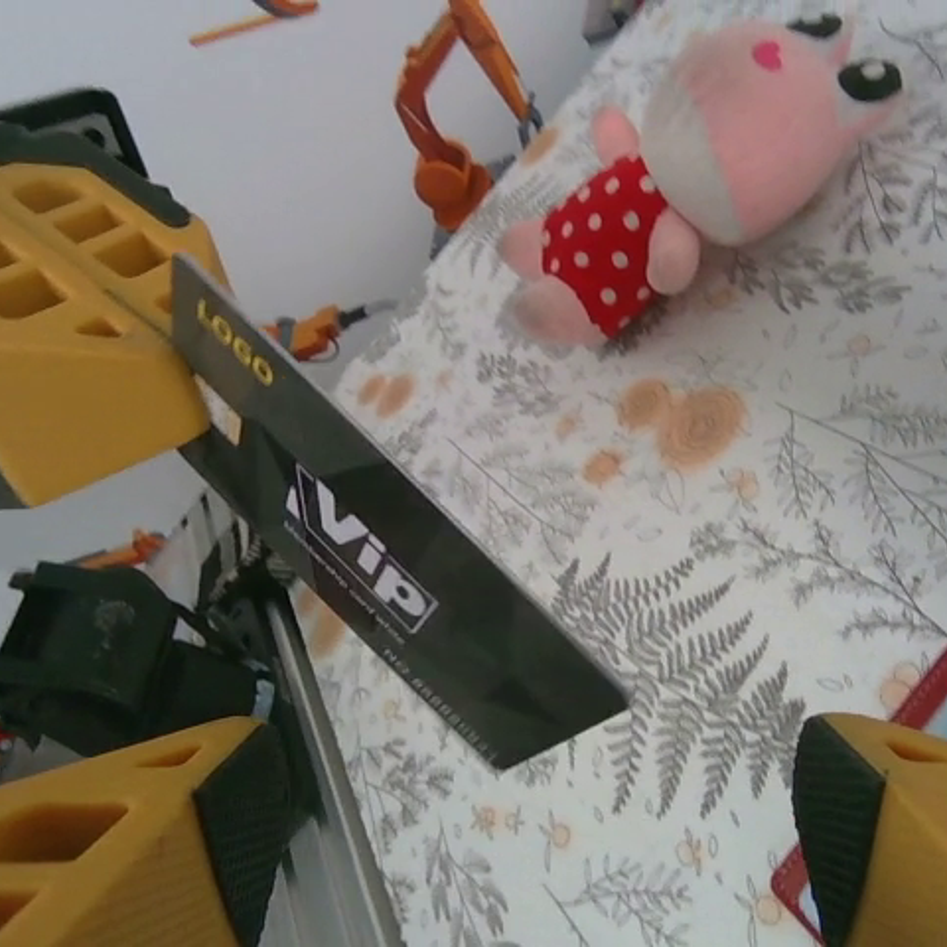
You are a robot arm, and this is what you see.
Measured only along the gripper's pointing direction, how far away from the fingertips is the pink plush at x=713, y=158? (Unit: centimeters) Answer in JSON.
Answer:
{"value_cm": 30.9}
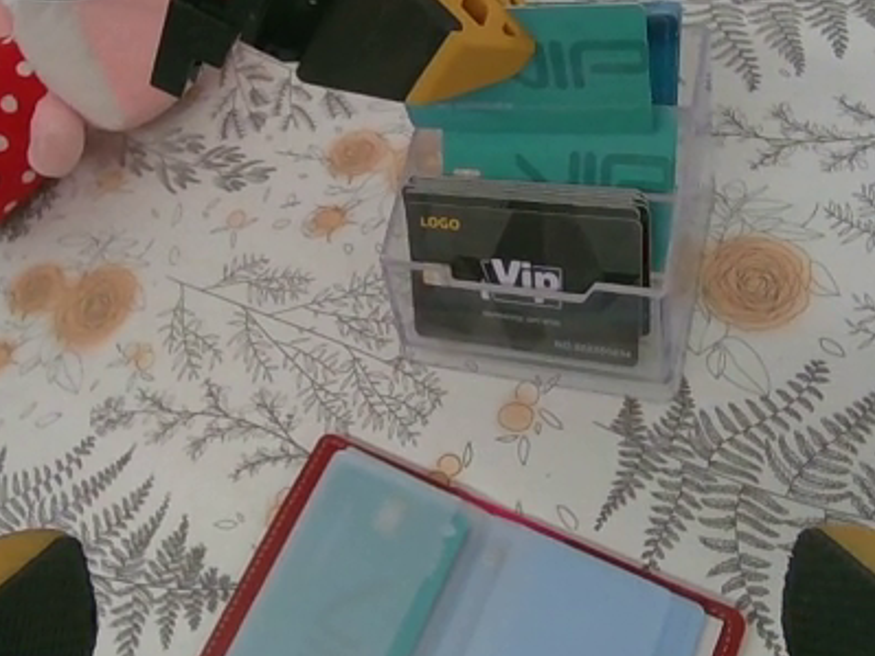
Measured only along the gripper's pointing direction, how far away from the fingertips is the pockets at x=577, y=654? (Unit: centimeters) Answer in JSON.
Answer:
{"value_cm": 11.0}
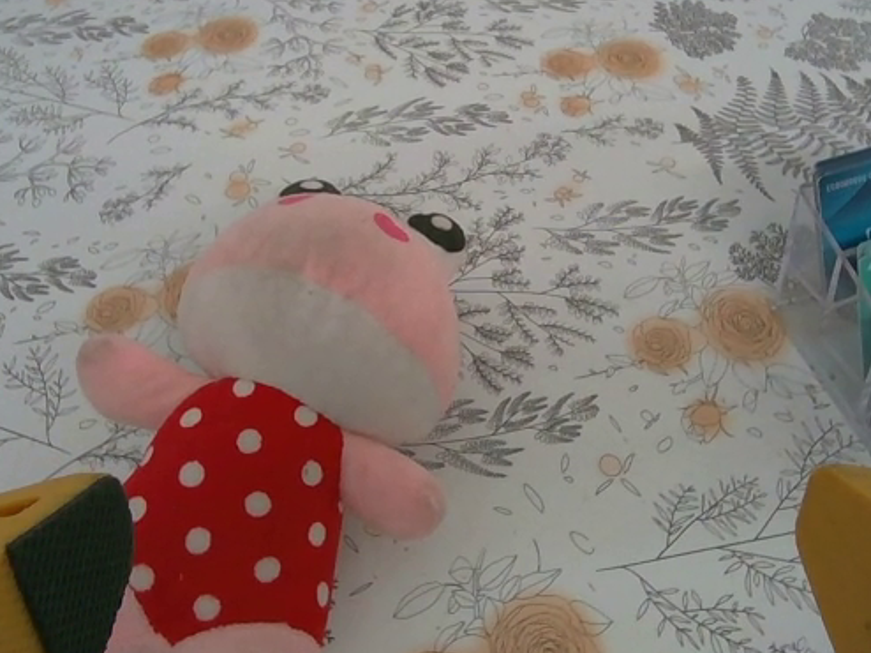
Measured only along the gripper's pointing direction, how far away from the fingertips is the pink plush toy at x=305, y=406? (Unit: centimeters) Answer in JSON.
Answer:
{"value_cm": 12.3}
